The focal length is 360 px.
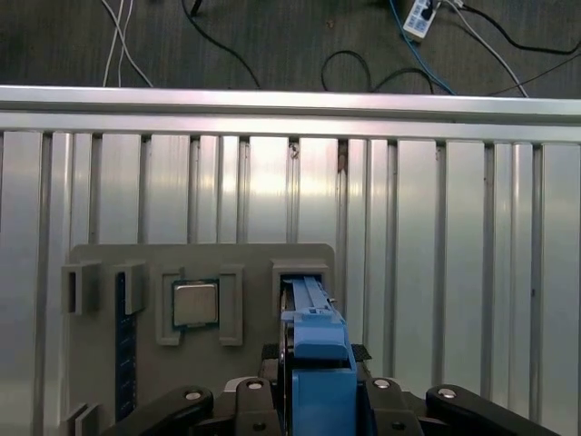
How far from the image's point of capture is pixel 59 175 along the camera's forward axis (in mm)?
291

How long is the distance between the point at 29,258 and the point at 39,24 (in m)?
1.24

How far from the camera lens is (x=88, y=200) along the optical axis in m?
0.29

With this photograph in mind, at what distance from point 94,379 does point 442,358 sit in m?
0.28

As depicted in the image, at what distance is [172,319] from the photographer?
10.66 inches

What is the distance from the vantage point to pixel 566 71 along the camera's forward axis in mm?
1167

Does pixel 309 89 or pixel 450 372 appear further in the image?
pixel 309 89

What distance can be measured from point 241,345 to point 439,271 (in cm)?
17.0

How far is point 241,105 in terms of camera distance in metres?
0.29

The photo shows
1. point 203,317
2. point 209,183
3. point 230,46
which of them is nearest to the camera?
point 203,317

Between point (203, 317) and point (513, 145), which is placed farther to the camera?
point (513, 145)

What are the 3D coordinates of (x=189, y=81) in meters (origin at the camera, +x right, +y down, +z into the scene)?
(-0.315, -0.448, 1.143)

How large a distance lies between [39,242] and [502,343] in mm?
385

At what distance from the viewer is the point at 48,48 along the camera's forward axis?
1147 mm

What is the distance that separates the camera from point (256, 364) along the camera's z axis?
0.909 feet

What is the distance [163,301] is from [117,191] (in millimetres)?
98

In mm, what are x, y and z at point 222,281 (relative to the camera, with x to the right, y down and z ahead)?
(-49, 45, 273)

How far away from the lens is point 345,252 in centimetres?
29.2

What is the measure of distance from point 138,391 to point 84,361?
48mm

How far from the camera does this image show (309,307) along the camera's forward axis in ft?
0.54

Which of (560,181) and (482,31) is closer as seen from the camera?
(560,181)

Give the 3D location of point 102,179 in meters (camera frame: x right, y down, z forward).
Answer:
(-0.151, -0.035, 0.291)

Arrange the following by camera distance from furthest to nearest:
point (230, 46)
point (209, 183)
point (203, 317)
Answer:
point (230, 46) > point (209, 183) > point (203, 317)
